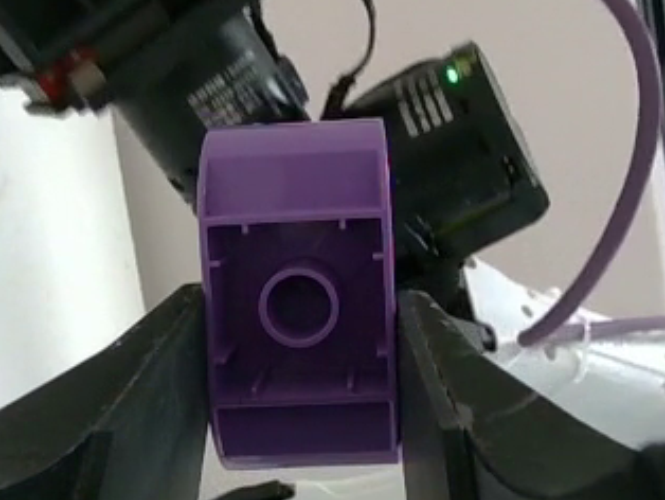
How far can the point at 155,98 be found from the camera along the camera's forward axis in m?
0.273

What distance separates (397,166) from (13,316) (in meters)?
0.323

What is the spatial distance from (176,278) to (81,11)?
0.622 meters

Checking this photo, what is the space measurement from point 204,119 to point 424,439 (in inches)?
7.67

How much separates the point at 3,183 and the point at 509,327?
331mm

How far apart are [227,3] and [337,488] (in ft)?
1.227

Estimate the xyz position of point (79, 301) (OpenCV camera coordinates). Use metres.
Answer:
(-0.193, 0.039, 0.636)

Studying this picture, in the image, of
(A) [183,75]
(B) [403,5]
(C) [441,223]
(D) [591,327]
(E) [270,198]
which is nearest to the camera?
(E) [270,198]

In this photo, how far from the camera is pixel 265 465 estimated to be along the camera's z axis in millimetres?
146

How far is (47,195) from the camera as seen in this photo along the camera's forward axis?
1.965 feet

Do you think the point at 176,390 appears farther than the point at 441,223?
No

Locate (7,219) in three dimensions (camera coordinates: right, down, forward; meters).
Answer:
(-0.203, -0.020, 0.521)

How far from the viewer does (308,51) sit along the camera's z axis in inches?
32.77

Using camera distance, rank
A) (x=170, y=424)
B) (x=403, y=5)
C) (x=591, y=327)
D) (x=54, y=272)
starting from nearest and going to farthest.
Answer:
(x=170, y=424)
(x=591, y=327)
(x=54, y=272)
(x=403, y=5)

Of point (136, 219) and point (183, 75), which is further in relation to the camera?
point (136, 219)

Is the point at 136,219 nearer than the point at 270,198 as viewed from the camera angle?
No

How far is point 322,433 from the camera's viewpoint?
0.144 meters

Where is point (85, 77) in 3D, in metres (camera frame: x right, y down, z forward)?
(-0.074, -0.052, 0.248)

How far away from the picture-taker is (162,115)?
0.277 meters

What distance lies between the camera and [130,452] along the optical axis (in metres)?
0.086

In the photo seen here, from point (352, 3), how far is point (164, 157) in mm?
582

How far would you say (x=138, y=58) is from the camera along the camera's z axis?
0.829 ft

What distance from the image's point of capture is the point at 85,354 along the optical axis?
63.2 cm
